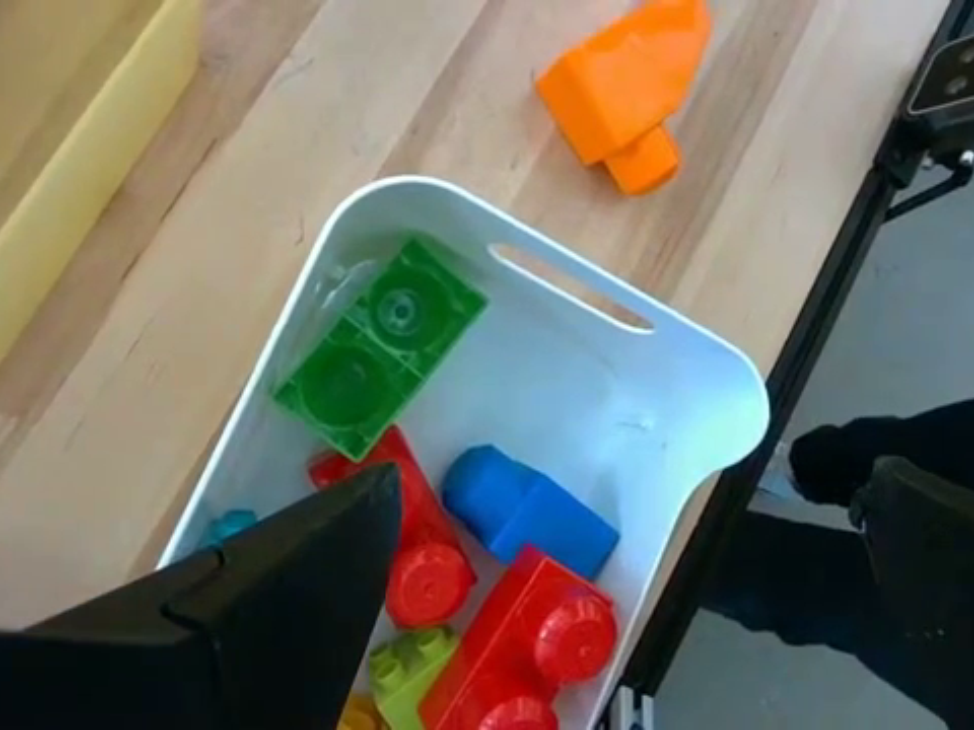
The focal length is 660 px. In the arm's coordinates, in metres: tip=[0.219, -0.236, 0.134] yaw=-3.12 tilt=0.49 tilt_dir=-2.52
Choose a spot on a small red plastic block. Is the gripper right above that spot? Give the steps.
Small red plastic block: at (538, 639)
Where the gripper would land: (443, 397)
Error right in the picture: about 0.012 m
Error up in the picture: about -0.064 m
Picture right, in the arm's axes = (cos(yaw), sin(yaw)) = (cos(-3.12), sin(-3.12)) = (-1.000, -0.022)
Picture up, in the arm's axes = (-sin(yaw), cos(yaw)) = (0.022, -1.000)
Move = error right * picture right + error up * picture up = 0.012 * (-1.000, -0.022) + (-0.064) * (0.022, -1.000) = (-0.013, 0.064) m
New position = tip + move = (0.219, -0.236) + (-0.013, 0.064) = (0.206, -0.172) m
Length of the move = sqrt((-0.013)^2 + 0.064^2) = 0.065 m
Lined up (within 0.02 m)? 0.065 >= 0.02, so no
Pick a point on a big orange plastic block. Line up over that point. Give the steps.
Big orange plastic block: at (615, 84)
Where the gripper would land: (443, 397)
Error right in the picture: about 0.058 m
Error up in the picture: about 0.110 m
Picture right, in the arm's axes = (cos(yaw), sin(yaw)) = (cos(-3.12), sin(-3.12)) = (-1.000, -0.022)
Picture up, in the arm's axes = (-sin(yaw), cos(yaw)) = (0.022, -1.000)
Move = error right * picture right + error up * picture up = 0.058 * (-1.000, -0.022) + 0.110 * (0.022, -1.000) = (-0.056, -0.111) m
New position = tip + move = (0.219, -0.236) + (-0.056, -0.111) = (0.163, -0.347) m
Length of the move = sqrt((-0.056)^2 + (-0.111)^2) = 0.124 m
Lined up to begin with (within 0.02 m)? 0.124 >= 0.02, so no
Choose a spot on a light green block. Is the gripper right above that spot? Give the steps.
Light green block: at (408, 660)
Where the gripper would land: (443, 397)
Error right in the picture: about -0.019 m
Error up in the picture: about -0.084 m
Picture right, in the arm's axes = (cos(yaw), sin(yaw)) = (cos(-3.12), sin(-3.12)) = (-1.000, -0.022)
Picture up, in the arm's axes = (-sin(yaw), cos(yaw)) = (0.022, -1.000)
Move = error right * picture right + error up * picture up = -0.019 * (-1.000, -0.022) + (-0.084) * (0.022, -1.000) = (0.017, 0.084) m
New position = tip + move = (0.219, -0.236) + (0.017, 0.084) = (0.236, -0.152) m
Length of the move = sqrt(0.017^2 + 0.084^2) = 0.086 m
Lined up (within 0.02 m)? 0.086 >= 0.02, so no
